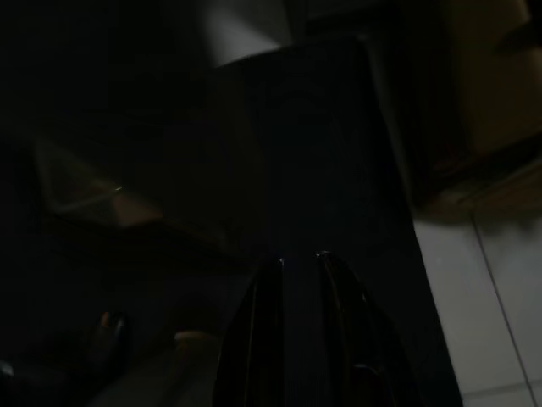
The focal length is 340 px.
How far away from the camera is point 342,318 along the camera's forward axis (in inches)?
2.94

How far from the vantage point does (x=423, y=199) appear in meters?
0.709

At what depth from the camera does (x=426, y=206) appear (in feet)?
2.317

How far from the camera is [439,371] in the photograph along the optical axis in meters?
0.645

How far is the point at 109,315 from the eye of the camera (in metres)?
0.649

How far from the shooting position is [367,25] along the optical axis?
79.1cm

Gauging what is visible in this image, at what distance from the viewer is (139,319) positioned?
0.633 meters

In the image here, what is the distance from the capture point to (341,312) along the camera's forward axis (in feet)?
0.250
